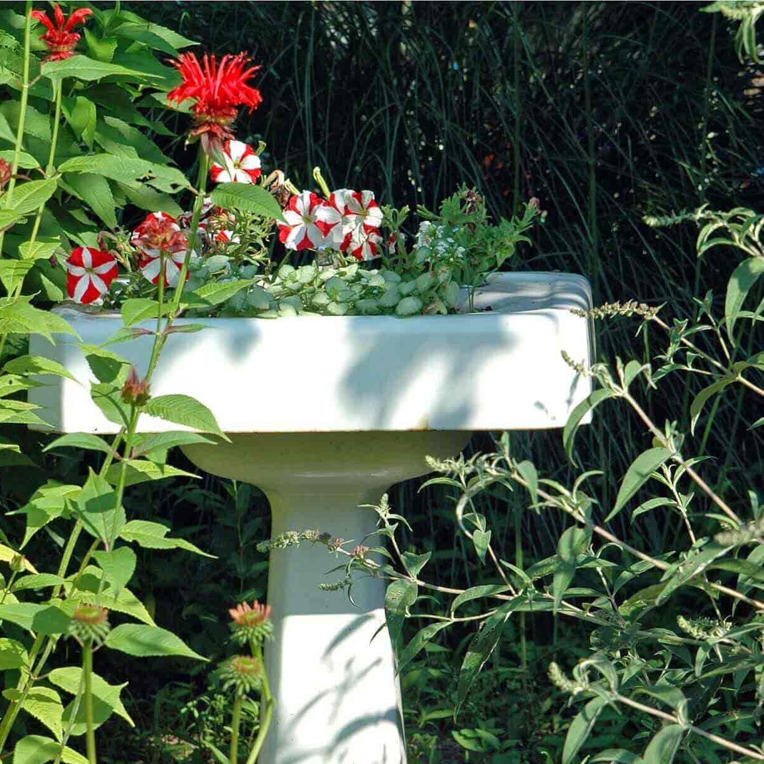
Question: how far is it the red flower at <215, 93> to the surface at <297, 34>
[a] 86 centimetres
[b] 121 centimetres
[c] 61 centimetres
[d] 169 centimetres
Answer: d

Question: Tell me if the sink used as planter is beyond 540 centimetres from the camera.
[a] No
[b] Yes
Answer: a

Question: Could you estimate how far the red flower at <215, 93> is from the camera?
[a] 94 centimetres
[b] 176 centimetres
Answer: b

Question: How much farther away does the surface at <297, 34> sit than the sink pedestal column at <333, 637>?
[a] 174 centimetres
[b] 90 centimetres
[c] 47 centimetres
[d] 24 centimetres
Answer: b

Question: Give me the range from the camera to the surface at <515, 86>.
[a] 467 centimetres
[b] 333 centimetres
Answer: b

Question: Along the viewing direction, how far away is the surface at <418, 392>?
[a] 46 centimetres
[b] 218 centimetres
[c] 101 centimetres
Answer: b

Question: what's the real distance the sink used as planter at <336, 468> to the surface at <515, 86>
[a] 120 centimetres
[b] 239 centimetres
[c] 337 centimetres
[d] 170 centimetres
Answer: a

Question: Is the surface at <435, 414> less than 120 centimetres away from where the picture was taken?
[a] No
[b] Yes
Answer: a

